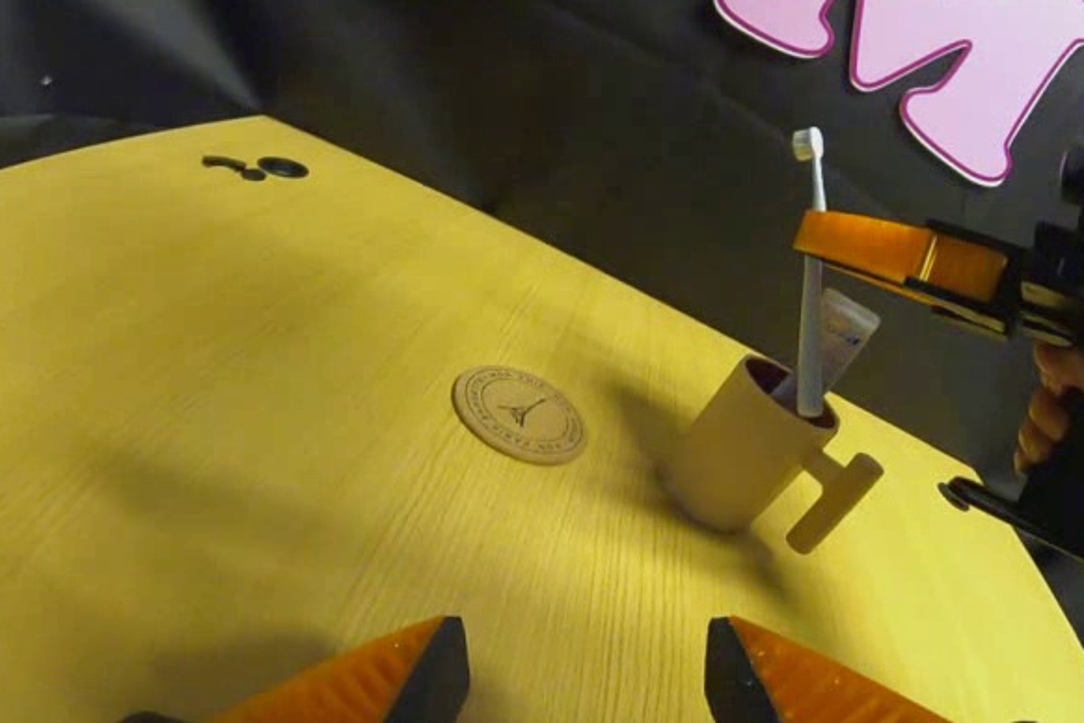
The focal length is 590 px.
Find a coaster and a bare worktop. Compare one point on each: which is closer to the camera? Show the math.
Coaster: at (520, 418), depth: about 36.0 cm
Bare worktop: at (118, 423), depth: about 19.7 cm
Compare the depths: 19.7 < 36.0
Answer: bare worktop
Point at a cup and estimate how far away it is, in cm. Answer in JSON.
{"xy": [747, 470], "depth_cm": 34.0}
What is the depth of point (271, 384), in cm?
27.6
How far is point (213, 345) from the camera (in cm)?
27.3
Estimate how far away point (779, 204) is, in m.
0.582
